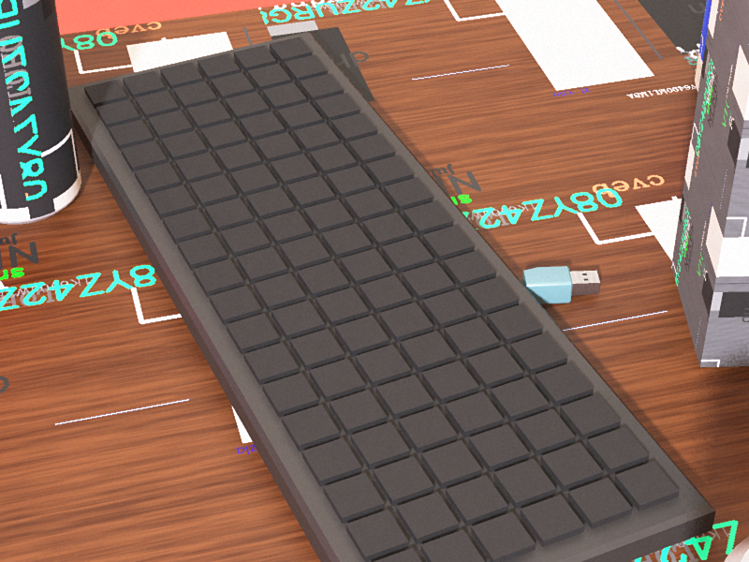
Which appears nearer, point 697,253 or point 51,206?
point 697,253

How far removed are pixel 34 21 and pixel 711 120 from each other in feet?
0.890

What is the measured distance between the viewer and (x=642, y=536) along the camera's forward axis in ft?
1.741

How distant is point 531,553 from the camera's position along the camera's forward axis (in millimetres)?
523

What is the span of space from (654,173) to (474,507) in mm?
241

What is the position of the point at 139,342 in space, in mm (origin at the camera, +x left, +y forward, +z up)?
(94, 626, -25)

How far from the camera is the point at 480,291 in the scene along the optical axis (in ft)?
2.048

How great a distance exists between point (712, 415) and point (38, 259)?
0.288 metres

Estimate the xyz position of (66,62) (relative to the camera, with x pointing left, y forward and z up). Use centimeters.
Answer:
(15.7, 79.2, 11.1)

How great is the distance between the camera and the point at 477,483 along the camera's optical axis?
54.3cm

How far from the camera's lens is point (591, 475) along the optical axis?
1.793 feet

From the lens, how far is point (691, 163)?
622 millimetres

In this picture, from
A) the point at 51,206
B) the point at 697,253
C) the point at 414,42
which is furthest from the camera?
the point at 414,42

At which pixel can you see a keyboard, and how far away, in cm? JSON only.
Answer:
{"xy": [372, 324], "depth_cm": 60.9}

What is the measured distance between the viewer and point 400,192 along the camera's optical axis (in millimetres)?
676

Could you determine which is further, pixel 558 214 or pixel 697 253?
pixel 558 214

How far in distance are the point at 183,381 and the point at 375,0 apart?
0.310m

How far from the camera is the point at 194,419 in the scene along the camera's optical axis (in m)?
0.592
